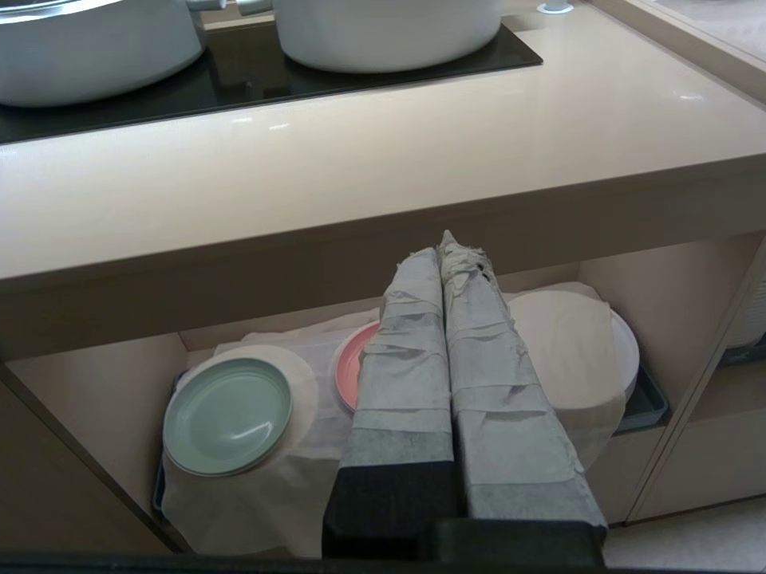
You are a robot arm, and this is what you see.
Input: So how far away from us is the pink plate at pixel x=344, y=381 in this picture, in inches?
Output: 30 inches.
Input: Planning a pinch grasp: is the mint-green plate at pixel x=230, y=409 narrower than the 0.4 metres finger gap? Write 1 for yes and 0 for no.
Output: 1
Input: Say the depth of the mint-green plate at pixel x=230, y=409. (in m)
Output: 0.76 metres.
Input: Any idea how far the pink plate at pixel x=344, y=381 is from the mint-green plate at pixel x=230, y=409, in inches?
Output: 7 inches.
